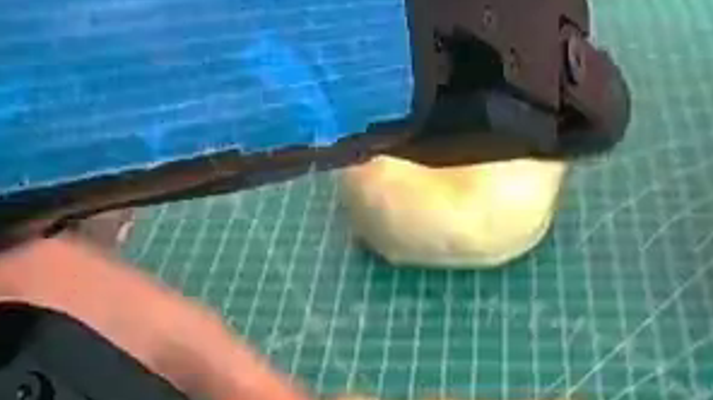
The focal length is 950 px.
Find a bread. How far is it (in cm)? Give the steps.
Pixel: (427, 218)
Edges: (345, 211), (552, 214)
Apparent size = sqrt((552 - 345)**2 + (214 - 211)**2) = 207 px
Actual size ~ 7.2 cm
Distance = focal length * actual size / apparent size = 950 * 7.2 / 207 = 33.0 cm
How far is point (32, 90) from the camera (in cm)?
6.0
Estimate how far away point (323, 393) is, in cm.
29.2
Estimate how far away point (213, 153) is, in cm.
7.1
